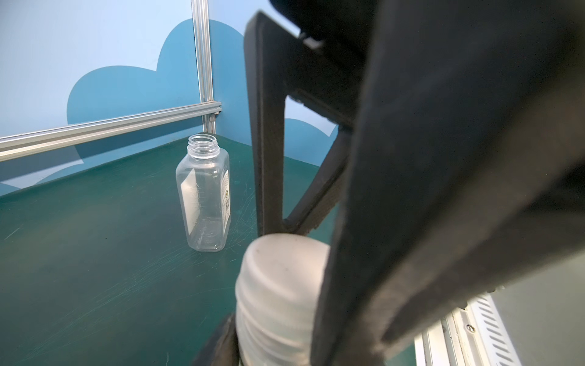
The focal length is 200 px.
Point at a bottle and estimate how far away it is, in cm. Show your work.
Location: (202, 172)
Opposite edges: (201, 133), (204, 251)
Size in the image = √((204 - 201)² + (251 - 133)²) = 118 px
Physical size ≈ 16.1 cm
Distance from the camera = focal length × physical size / size in the image = 200 × 16.1 / 118 = 27.3 cm
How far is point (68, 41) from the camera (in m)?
0.396
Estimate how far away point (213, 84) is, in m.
0.695
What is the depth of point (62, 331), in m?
0.212
